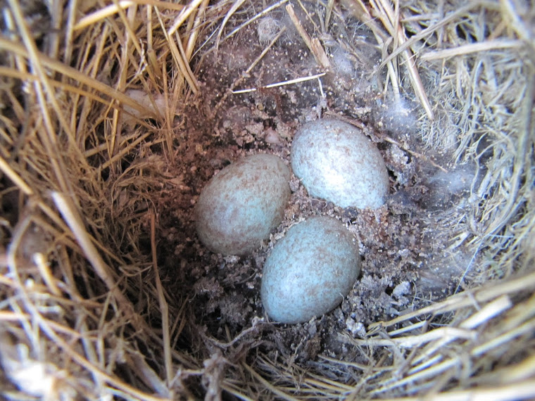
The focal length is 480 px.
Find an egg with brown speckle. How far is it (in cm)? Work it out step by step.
Pixel: (310, 271)
Edges: (272, 317), (343, 226)
Size in the image = sqrt((343 - 272)^2 + (317 - 226)^2) = 115 px
Physical size ≈ 2.9 cm
Depth = focal length * physical size / size in the image = 480 * 2.9 / 115 = 12.1 cm
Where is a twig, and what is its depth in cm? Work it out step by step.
Pixel: (162, 304)
Edges: (151, 212), (170, 384)
Size in the image = sqrt((170 - 151)^2 + (384 - 212)^2) = 173 px
Physical size ≈ 3.9 cm
Depth = focal length * physical size / size in the image = 480 * 3.9 / 173 = 10.8 cm
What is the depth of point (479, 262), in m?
0.117
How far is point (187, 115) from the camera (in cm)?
13.2
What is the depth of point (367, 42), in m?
0.130
